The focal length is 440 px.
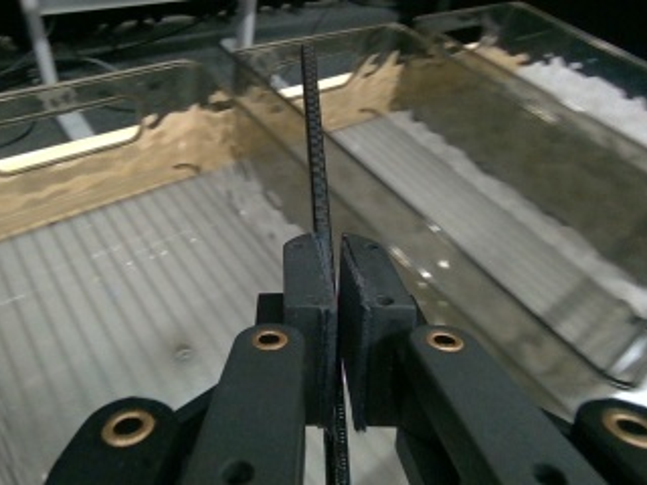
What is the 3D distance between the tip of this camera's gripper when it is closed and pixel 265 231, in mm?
147

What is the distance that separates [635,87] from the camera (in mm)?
397

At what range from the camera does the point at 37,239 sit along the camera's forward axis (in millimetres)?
232

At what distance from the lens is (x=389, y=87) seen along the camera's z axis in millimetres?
378

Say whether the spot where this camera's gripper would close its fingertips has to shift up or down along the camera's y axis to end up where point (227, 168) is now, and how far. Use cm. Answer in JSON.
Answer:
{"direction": "up", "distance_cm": 5.3}

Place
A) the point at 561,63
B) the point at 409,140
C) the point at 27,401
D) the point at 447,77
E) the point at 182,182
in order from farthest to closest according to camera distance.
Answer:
the point at 561,63, the point at 409,140, the point at 447,77, the point at 182,182, the point at 27,401

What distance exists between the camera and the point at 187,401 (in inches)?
7.67

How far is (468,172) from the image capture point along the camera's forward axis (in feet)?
1.147

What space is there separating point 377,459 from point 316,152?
140 mm

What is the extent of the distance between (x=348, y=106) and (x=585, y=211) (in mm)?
192

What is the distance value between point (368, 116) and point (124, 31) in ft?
5.551

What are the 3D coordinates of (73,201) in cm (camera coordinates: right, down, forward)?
(-14.8, -2.5, 24.9)

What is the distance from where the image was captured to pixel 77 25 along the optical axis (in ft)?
5.227

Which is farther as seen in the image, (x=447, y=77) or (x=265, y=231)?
(x=447, y=77)

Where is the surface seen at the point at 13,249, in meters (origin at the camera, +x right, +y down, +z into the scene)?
(-0.169, 0.004, 0.226)

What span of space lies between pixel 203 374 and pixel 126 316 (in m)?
0.051

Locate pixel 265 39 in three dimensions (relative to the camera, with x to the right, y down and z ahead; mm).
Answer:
(-252, -880, 1881)

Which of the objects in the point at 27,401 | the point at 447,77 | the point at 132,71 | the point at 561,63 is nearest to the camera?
the point at 27,401

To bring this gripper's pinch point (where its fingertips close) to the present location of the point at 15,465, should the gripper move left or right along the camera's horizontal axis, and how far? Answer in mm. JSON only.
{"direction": "left", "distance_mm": 119}

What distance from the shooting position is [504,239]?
31.3 centimetres

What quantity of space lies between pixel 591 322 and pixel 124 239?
28.5 centimetres

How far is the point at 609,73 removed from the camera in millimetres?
408

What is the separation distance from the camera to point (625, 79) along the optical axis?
400 millimetres

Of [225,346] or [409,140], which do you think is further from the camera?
[409,140]

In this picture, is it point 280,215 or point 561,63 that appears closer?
point 280,215

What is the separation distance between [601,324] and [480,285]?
0.483ft

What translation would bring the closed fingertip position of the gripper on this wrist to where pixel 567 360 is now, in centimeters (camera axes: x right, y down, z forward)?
(8.7, 3.6, 5.2)
